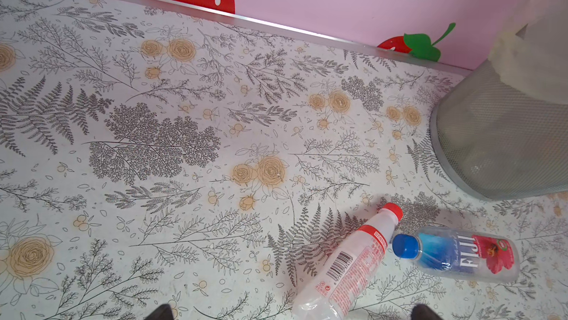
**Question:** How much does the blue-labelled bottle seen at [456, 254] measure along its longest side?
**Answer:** Roughly 17.6 centimeters.

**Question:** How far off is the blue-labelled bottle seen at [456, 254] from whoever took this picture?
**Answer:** Roughly 31.5 centimeters.

